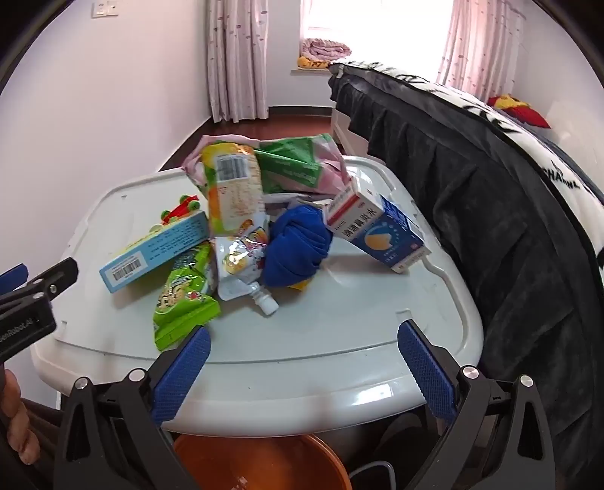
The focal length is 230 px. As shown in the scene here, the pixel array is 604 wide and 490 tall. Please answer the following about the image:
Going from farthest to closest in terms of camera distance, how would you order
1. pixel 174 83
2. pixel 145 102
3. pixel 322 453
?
pixel 174 83, pixel 145 102, pixel 322 453

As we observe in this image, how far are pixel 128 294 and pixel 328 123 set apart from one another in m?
1.80

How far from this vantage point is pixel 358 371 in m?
0.19

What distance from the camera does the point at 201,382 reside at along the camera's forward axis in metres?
0.17

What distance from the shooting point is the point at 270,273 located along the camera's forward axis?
0.20 metres

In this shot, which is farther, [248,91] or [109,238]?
[248,91]

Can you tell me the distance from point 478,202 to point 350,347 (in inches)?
9.73

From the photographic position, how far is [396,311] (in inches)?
9.02

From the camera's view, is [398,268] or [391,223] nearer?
[391,223]

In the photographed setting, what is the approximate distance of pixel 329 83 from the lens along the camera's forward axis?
1.05m

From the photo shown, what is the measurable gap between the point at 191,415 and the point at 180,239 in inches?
6.87

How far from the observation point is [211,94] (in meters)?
1.32

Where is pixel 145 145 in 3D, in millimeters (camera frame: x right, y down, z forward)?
(-729, -531, 776)

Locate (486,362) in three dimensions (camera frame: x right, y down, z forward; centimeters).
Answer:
(21.0, 11.8, 18.6)

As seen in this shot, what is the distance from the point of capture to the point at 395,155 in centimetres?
43.8

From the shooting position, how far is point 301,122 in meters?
1.56

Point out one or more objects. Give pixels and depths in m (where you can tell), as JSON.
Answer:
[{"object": "white plastic lid", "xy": [267, 304], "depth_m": 0.216}, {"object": "balled blue cloth", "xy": [298, 245], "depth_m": 0.187}, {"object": "white spout", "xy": [242, 259], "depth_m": 0.196}, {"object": "green snack wrapper", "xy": [181, 301], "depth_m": 0.171}, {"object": "orange bucket", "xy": [260, 464]}, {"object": "dark skirted cover", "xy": [490, 189], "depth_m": 0.210}]

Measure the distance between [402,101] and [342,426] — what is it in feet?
1.95
